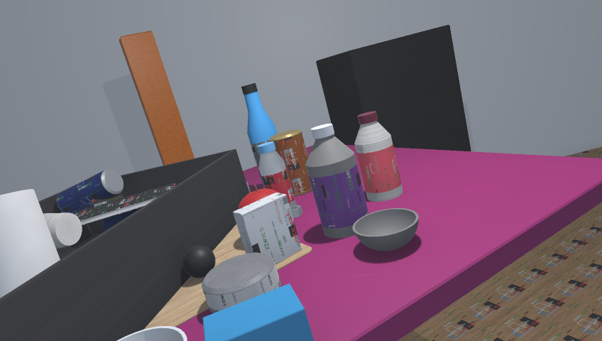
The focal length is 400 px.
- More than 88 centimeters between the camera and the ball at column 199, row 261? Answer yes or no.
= no
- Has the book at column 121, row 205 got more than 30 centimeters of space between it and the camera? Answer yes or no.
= yes
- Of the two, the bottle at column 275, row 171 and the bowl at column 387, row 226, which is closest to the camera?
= bowl
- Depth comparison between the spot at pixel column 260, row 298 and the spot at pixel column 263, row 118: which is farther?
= spot at pixel column 263, row 118
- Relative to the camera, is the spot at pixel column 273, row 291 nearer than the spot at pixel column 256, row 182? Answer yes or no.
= yes
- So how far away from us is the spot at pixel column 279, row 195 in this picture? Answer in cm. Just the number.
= 53.0
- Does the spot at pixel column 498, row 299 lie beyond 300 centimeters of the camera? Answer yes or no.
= no
